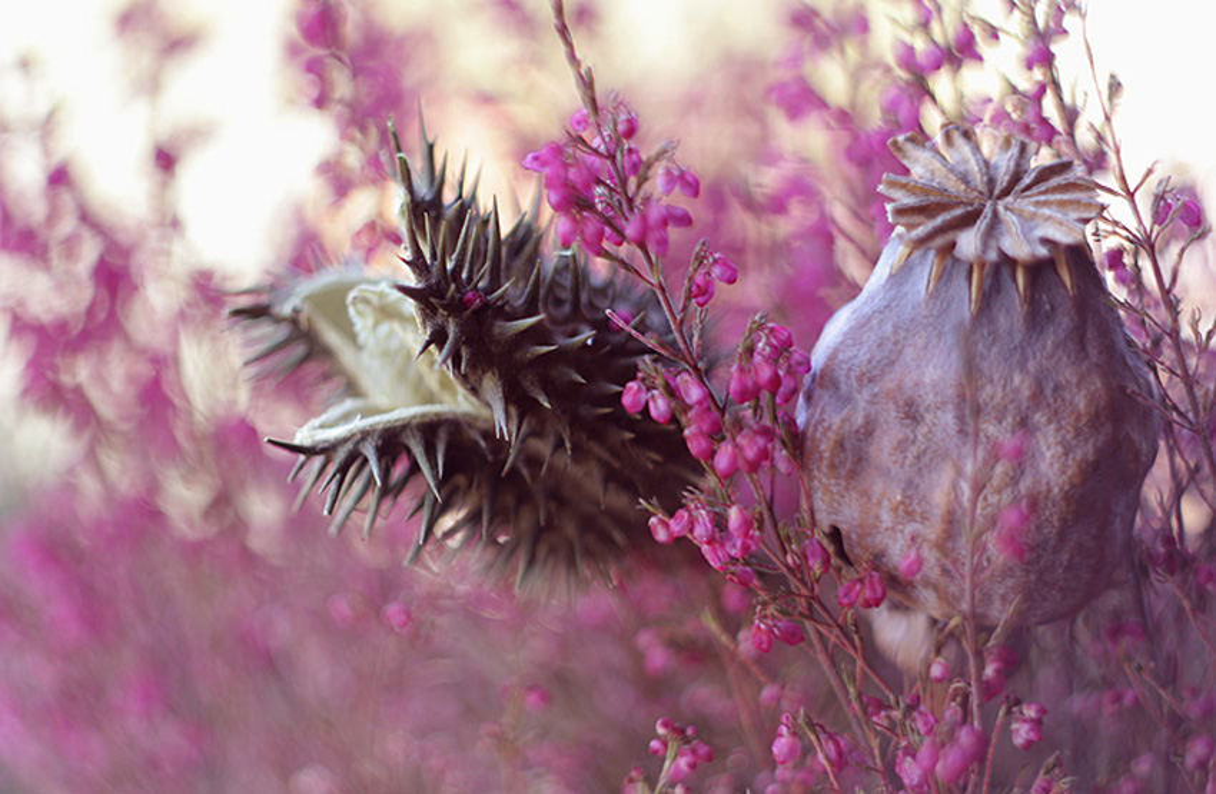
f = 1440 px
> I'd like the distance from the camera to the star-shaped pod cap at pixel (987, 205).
0.153 m from the camera.
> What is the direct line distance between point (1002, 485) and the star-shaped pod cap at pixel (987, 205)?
roughly 0.030 m
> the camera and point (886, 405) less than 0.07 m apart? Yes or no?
no
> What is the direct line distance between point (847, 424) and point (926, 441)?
Around 0.010 m, point to point.
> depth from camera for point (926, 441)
That's 0.156 m.
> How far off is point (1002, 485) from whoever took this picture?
Close to 0.154 m.
